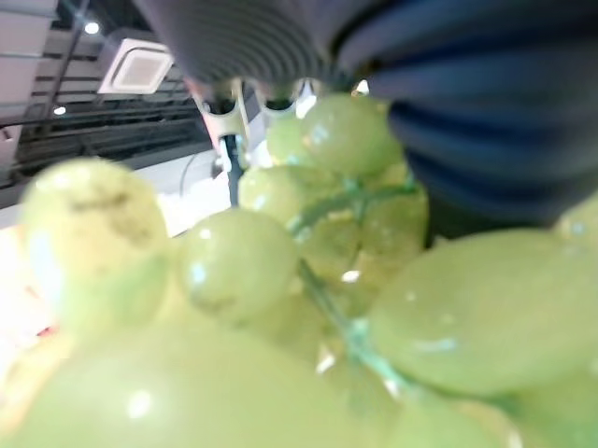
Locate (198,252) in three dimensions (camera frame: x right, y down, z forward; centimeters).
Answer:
(-2.2, 0.2, 5.9)

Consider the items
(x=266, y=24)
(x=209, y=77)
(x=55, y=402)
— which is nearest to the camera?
(x=55, y=402)

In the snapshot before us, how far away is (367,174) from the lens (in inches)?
3.00

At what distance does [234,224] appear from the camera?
0.06 m

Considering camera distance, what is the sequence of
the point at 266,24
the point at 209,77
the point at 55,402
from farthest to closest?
the point at 209,77, the point at 266,24, the point at 55,402

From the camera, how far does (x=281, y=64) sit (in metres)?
0.08

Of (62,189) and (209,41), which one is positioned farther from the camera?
(209,41)

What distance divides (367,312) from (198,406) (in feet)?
0.13

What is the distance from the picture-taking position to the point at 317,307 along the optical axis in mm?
68

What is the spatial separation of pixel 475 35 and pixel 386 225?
4.2 cm

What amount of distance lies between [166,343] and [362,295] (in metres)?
0.04

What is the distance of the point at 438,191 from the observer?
0.06 m

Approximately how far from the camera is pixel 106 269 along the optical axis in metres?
0.05

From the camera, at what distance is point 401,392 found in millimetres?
61

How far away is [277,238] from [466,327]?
0.133 ft

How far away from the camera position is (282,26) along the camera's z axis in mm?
69

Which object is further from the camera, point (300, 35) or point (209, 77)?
point (209, 77)

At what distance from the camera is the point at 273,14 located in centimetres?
6.7

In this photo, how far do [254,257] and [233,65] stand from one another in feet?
0.20

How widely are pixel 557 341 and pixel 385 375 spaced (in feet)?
0.10

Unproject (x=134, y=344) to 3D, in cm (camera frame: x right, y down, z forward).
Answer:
(-3.1, 1.9, 5.3)

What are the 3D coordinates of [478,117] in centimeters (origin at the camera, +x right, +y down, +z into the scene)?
(2.9, -2.1, 4.9)

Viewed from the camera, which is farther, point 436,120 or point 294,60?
point 294,60
